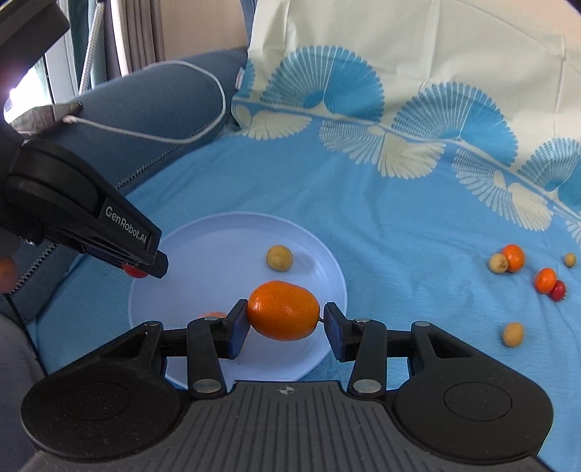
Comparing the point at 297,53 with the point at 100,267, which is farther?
the point at 297,53

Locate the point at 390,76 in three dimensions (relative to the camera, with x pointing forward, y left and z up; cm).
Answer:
(44.5, -20.5, 33.6)

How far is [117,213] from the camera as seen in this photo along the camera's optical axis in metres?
0.089

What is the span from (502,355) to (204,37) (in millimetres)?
1079

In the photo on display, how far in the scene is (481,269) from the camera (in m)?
0.283

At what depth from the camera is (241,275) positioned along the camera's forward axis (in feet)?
0.877

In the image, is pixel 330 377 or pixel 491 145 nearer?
pixel 330 377

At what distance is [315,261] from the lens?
27.3cm

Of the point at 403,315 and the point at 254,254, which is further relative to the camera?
the point at 254,254

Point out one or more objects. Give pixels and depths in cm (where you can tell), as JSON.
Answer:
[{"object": "yellow-brown fruit", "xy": [279, 258], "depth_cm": 26.8}, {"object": "small orange fruit", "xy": [214, 314]}]

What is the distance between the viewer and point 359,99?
49.4 cm

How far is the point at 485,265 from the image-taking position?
0.286 meters

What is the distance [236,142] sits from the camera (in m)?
0.487

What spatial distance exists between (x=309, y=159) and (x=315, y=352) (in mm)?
324

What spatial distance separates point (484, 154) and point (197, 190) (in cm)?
52.2

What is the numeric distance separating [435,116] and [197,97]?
0.463m

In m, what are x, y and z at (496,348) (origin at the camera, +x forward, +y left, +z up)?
(0.208, -0.219, -0.111)

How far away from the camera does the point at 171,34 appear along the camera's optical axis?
70.1 centimetres
